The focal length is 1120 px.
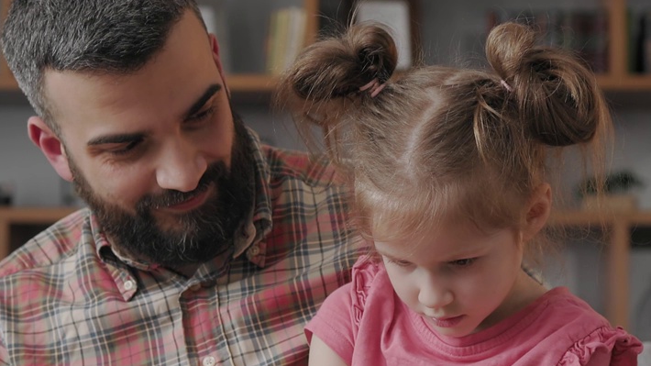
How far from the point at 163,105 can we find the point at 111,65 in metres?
0.08

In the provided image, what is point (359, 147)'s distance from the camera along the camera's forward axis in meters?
1.19

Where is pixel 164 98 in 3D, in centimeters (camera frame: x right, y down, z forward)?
(-20, -10, 138)

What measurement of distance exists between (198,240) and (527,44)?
1.69 ft

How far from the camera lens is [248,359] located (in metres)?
1.44

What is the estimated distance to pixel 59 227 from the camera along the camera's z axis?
5.43 ft

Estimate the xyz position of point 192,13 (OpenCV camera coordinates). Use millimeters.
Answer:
(-173, -220, 1458)

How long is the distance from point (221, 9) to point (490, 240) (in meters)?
2.87

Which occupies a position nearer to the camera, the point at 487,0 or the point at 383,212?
the point at 383,212

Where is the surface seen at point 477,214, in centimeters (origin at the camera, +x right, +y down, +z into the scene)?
(15, 3, 107)

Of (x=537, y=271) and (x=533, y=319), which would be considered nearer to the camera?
(x=533, y=319)

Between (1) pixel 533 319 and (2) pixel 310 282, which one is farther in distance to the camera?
(2) pixel 310 282

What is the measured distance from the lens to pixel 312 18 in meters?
3.67

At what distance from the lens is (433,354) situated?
1.19 meters

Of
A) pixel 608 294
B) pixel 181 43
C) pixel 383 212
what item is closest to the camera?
pixel 383 212

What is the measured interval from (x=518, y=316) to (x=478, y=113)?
0.23 m

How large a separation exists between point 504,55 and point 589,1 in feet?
9.61

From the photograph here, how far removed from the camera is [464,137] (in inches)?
43.5

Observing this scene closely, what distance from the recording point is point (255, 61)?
3.97m

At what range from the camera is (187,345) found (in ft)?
4.77

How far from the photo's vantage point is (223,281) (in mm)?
1492

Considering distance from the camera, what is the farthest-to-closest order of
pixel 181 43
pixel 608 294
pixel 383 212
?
pixel 608 294
pixel 181 43
pixel 383 212

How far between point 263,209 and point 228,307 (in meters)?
0.14
